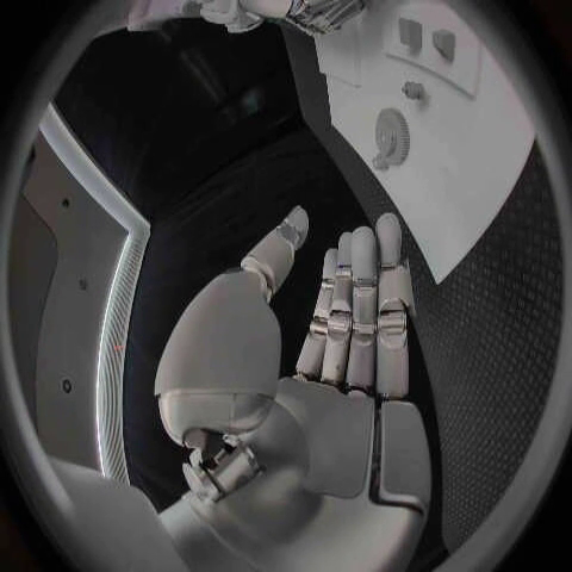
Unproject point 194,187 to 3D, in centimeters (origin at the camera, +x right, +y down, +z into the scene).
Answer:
(-138.2, -115.9, 199.3)

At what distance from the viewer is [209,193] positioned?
5.742 ft

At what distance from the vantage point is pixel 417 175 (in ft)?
0.45

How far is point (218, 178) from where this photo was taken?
6.081ft

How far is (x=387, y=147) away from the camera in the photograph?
15.0 centimetres

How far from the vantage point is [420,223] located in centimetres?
16.2

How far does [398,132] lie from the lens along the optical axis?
0.415 ft

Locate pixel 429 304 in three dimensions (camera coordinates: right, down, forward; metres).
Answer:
(0.212, 0.023, 0.186)

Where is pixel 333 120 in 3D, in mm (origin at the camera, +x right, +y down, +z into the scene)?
(118, -346, 331)

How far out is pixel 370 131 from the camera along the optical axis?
20.0cm

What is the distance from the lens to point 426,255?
16.7 centimetres

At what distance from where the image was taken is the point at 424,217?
150 millimetres
